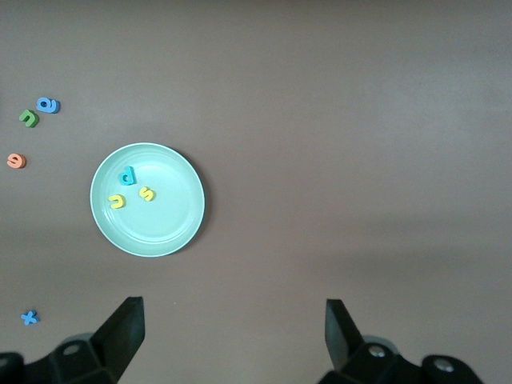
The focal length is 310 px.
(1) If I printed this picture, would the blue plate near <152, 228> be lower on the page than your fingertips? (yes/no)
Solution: No
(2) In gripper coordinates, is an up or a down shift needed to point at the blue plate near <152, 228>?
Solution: Down
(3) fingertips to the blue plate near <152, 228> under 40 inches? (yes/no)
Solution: Yes
